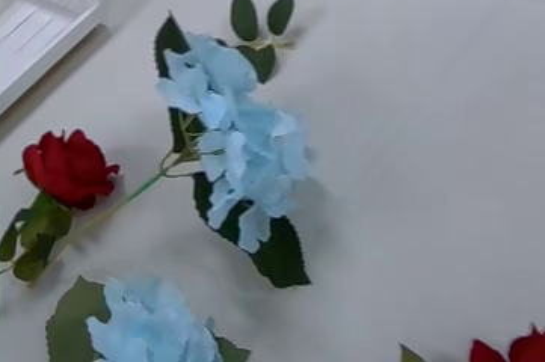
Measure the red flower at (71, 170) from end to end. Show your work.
Real span: about 7.2 cm
Edges: (40, 140), (98, 195)
Span in pixels = sqrt((98 - 40)^2 + (195 - 140)^2) = 80 px
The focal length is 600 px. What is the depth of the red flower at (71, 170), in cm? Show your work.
Depth = focal length * real span / span in pixels = 600 * 7.2 / 80 = 54.0 cm
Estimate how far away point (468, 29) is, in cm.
50.0
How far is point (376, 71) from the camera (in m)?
0.516
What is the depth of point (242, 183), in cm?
38.0
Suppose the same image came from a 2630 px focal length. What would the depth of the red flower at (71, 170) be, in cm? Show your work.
Depth = focal length * real span / span in pixels = 2630 * 7.2 / 80 = 236.7 cm
